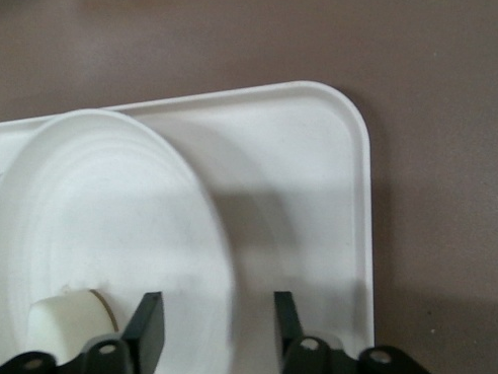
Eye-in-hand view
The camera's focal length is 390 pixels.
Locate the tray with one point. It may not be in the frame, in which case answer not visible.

(311, 177)

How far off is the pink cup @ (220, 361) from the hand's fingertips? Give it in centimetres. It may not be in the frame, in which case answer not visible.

not visible

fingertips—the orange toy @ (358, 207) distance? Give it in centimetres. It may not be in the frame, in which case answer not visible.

not visible

